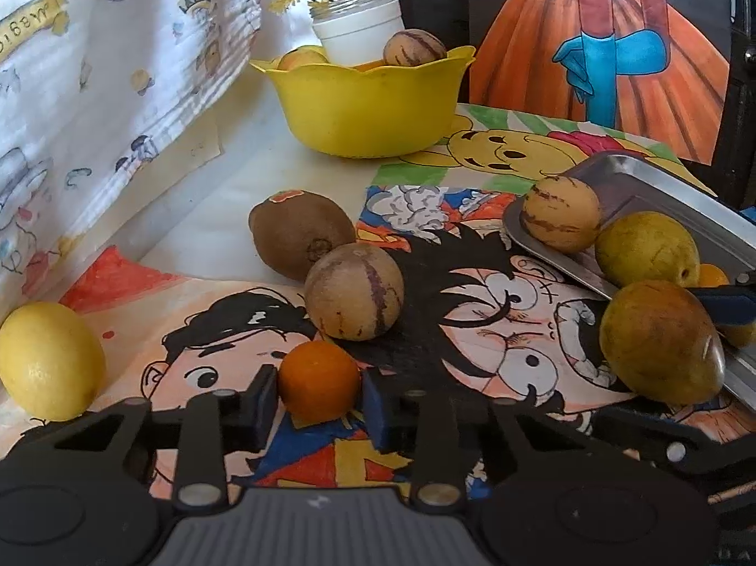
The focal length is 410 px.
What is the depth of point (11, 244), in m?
0.147
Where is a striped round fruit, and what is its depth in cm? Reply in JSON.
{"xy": [353, 291], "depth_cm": 17.7}
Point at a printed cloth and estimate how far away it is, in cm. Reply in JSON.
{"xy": [14, 88], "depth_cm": 12.2}
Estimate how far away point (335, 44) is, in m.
0.318
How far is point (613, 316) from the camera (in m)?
0.144
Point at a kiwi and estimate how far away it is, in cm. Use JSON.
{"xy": [300, 231], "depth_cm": 21.2}
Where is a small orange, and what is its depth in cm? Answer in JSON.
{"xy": [319, 380], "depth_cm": 14.0}
